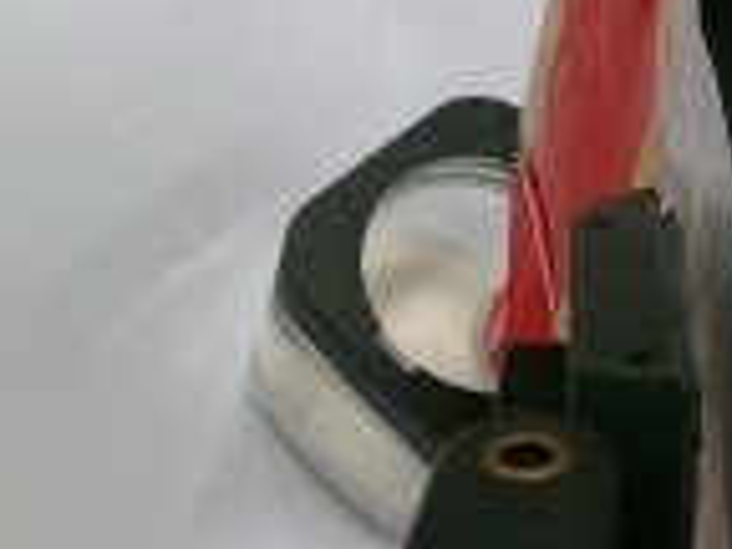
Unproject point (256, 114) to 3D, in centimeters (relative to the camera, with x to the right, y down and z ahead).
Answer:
(-3.1, -4.8, 33.8)

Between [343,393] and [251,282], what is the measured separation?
3.22 inches

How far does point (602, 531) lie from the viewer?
6.7 centimetres

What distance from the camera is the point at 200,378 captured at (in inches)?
11.94

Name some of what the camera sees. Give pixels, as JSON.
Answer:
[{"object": "red packet", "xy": [597, 43]}, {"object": "container", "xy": [399, 292]}]

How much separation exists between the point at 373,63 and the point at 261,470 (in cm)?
13.3

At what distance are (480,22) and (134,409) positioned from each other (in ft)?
0.547

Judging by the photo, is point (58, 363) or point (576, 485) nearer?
point (576, 485)

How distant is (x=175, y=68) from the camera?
339 millimetres

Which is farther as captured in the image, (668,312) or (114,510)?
(114,510)

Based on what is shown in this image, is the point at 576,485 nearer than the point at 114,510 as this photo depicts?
Yes

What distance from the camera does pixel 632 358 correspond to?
81 mm

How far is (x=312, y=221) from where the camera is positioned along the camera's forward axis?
237 millimetres

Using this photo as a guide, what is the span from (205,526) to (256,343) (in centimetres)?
4.9

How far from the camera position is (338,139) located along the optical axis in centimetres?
33.9

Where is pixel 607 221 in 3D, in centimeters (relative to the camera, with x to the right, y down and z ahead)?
(2.4, -0.5, 10.6)

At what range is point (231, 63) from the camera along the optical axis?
0.343m

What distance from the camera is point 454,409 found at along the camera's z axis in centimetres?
22.4
